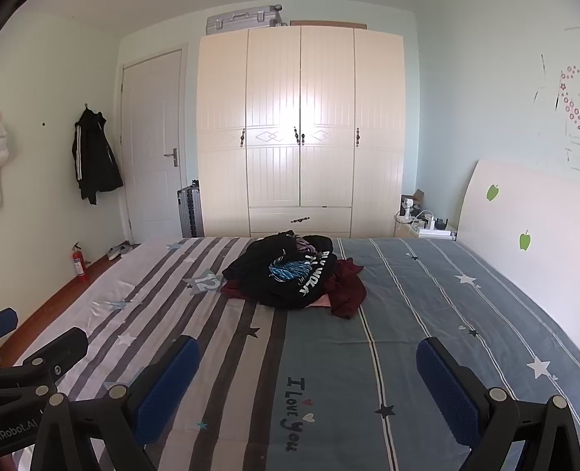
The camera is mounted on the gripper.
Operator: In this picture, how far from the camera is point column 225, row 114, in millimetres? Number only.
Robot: 1740
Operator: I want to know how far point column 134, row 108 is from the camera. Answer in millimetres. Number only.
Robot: 2210
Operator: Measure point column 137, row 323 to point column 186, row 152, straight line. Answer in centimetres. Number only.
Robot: 208.9
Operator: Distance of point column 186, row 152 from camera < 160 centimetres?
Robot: No
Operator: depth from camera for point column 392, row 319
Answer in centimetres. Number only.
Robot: 71.5
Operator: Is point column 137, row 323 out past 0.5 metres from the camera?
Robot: Yes
